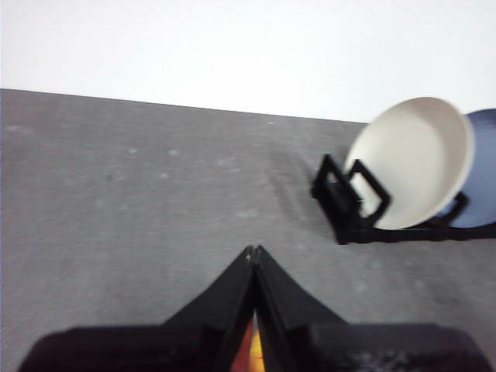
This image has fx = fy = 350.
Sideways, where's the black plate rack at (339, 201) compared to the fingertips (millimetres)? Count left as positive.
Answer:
-124
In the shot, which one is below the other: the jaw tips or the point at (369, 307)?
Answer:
the point at (369, 307)
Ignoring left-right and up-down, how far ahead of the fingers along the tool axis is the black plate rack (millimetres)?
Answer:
352
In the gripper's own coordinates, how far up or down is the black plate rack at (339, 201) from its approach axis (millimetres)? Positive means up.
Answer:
-126
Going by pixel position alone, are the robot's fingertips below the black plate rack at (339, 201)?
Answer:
yes
